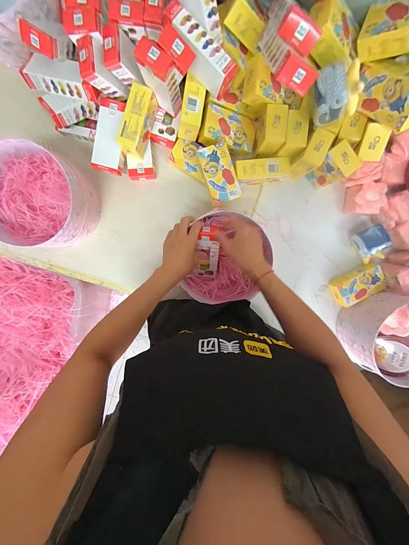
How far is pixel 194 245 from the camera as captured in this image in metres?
0.470

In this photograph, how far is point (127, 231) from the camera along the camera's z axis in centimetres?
64.7

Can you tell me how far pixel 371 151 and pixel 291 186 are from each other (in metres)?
0.182

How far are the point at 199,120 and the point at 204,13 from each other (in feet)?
0.525

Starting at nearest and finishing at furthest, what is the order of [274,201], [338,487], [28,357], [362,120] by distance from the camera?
[338,487], [362,120], [274,201], [28,357]

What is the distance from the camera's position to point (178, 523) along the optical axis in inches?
5.50

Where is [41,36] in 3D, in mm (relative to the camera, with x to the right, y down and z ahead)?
(-323, -470, 445)

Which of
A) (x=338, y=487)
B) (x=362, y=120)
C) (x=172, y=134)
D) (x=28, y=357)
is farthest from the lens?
(x=28, y=357)

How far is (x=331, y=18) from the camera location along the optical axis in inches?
14.92

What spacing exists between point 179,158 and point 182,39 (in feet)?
0.690

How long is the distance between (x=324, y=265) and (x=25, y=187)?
2.678ft

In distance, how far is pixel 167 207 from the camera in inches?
25.09

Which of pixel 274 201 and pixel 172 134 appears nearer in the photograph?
pixel 172 134

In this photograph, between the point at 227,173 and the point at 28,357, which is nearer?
the point at 227,173

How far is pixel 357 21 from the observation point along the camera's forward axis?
417 mm

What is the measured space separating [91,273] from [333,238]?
713mm

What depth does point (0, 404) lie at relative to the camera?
0.679 metres

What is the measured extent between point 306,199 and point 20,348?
991 millimetres

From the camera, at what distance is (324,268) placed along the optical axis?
0.665 m

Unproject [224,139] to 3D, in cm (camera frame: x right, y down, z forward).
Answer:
(5.0, -32.1, 54.2)

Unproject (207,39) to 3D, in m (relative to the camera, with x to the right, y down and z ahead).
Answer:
(0.006, -0.438, 0.420)

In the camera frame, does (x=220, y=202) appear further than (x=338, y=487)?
Yes

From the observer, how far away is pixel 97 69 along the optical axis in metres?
0.455
